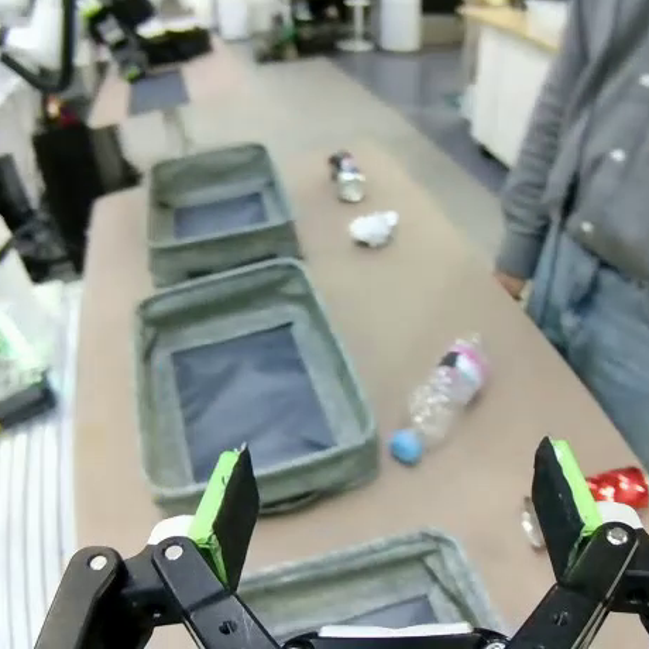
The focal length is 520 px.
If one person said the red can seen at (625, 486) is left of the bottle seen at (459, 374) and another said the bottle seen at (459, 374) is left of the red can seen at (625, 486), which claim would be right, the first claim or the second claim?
the second claim
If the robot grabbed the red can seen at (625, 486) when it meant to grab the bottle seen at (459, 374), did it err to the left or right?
right
